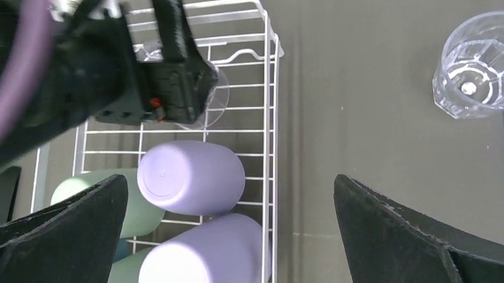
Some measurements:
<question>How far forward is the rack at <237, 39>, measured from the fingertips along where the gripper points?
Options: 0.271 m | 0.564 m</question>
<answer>0.271 m</answer>
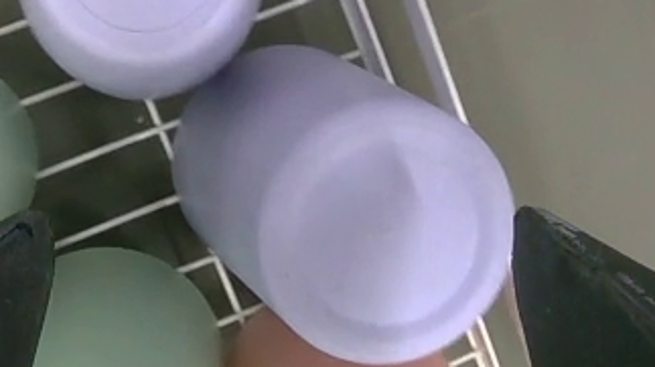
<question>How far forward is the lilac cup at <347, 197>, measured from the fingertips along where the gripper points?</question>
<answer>0.017 m</answer>
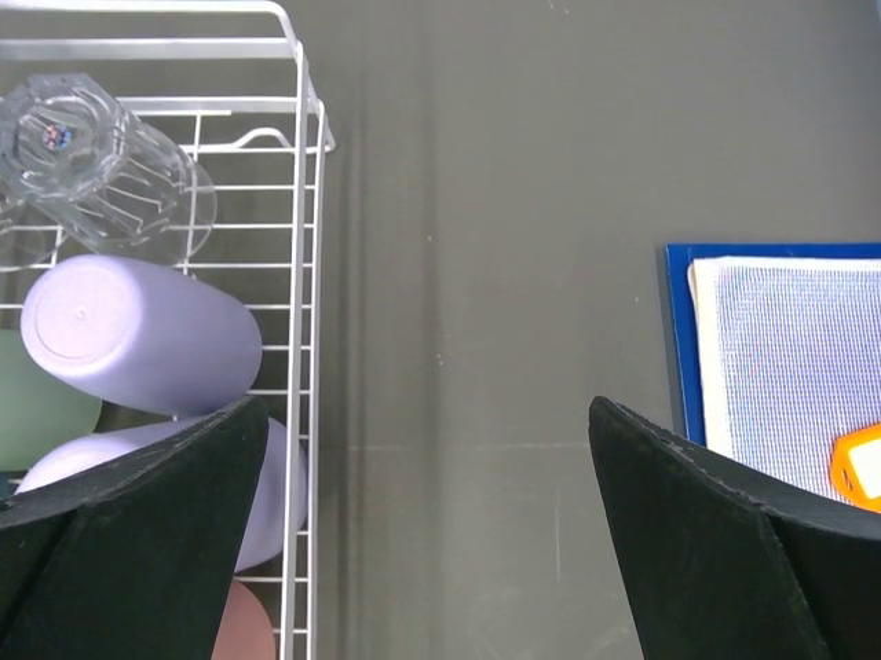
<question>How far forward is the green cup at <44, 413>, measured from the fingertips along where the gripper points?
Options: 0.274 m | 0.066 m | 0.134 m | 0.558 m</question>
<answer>0.066 m</answer>
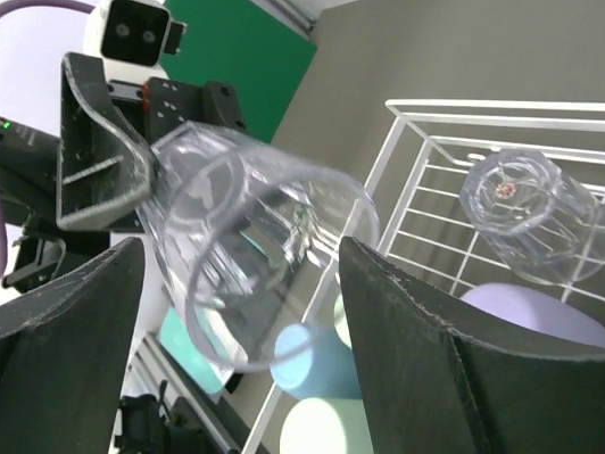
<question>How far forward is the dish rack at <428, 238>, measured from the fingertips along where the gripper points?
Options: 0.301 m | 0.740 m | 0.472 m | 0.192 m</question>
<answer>0.192 m</answer>
